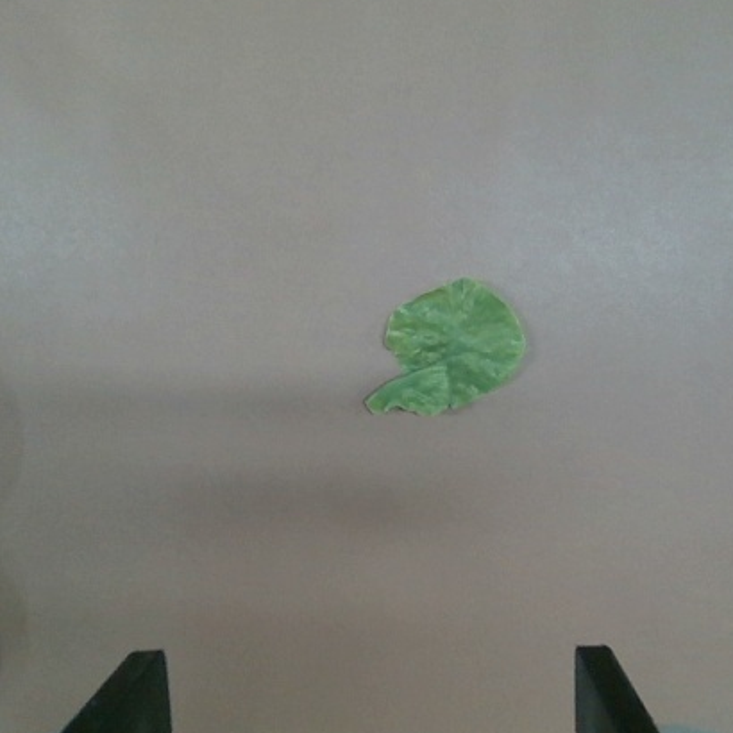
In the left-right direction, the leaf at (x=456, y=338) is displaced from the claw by 0.05 meters to the right.
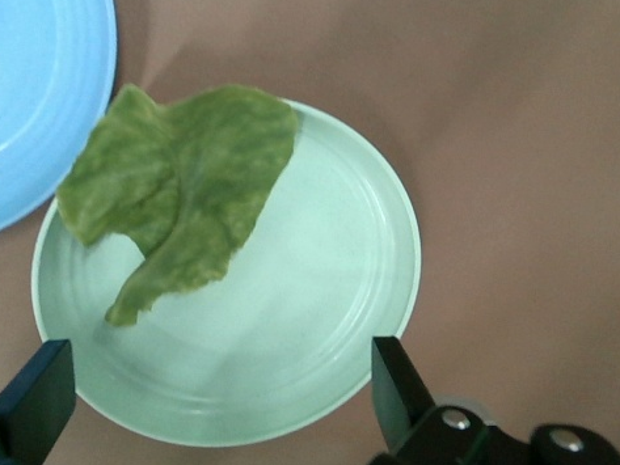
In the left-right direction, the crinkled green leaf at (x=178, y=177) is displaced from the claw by 0.03 meters to the left.
